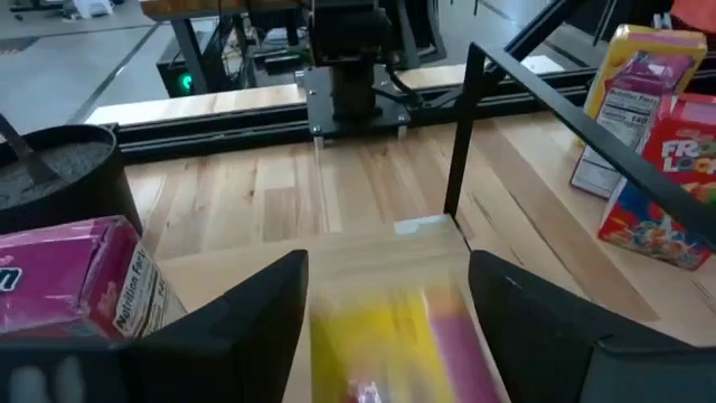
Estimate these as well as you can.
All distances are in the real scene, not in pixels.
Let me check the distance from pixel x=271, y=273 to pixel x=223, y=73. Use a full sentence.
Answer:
The real-world distance between pixel x=271, y=273 and pixel x=223, y=73 is approximately 192.1 cm.
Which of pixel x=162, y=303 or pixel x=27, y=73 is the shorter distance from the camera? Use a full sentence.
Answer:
Of pixel x=162, y=303 and pixel x=27, y=73, the one in front from the camera's view is pixel x=162, y=303.
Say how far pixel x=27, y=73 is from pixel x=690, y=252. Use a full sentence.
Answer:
Going straight from pixel x=27, y=73 to pixel x=690, y=252 covers 436.5 cm.
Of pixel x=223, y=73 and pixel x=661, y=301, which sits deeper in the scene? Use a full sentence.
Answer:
For pixel x=223, y=73 versus pixel x=661, y=301, the deeper object is pixel x=223, y=73.
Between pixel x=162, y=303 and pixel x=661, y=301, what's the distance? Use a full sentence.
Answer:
A string stretched from pixel x=162, y=303 to pixel x=661, y=301 would measure 34.0 cm.
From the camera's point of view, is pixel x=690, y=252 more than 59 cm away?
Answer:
Nope
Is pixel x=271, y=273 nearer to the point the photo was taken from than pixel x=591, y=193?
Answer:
Yep
